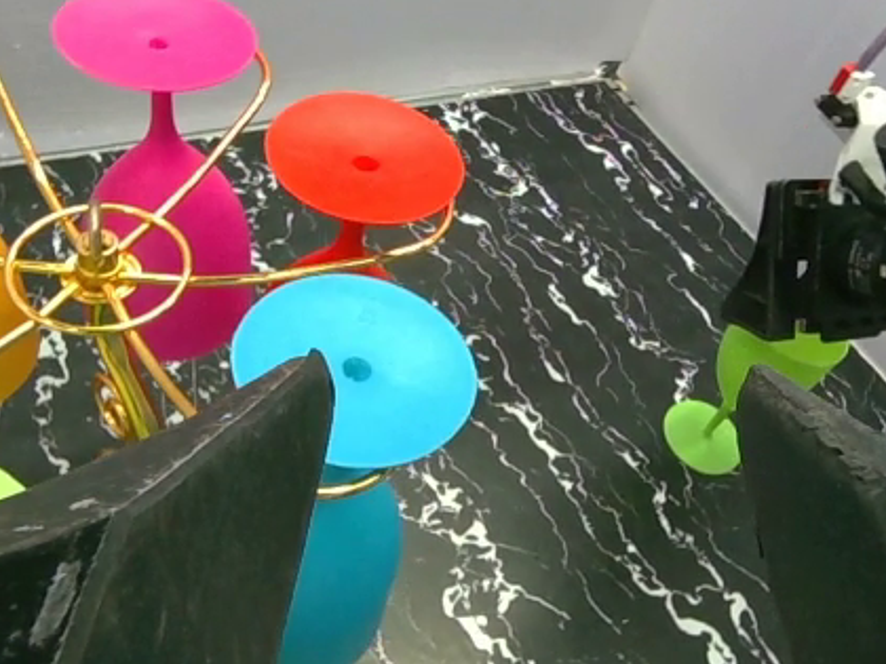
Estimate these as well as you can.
<question>How much farther forward along the gripper's pointing direction is the rack at 93,266 than the fingertips in centimetres? A rough figure will do. Format: JSON</question>
<answer>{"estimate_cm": 9}</answer>
<question>Give me the side offset to the rack at 93,266, measured from the fingertips. (in centimetres) A rough figure will do. Format: JSON Use signs: + is left.</question>
<answer>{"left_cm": 14}</answer>
